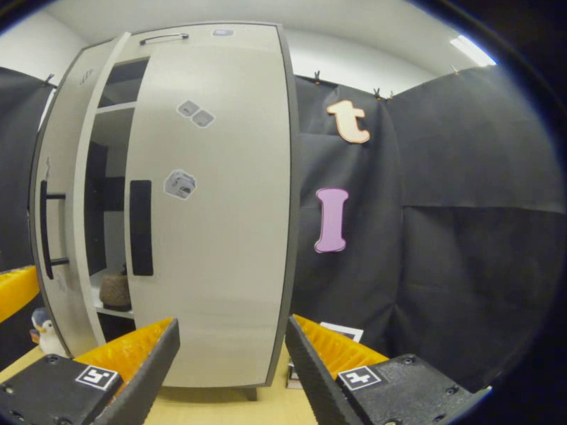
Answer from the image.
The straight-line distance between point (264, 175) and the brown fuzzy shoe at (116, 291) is 0.361 m.
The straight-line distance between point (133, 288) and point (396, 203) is 1.039 m.
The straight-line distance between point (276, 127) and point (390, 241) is 0.859 m.
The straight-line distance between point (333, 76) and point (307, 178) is 0.669 m.
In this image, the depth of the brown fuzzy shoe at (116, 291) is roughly 0.308 m.
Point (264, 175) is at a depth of 0.343 m.
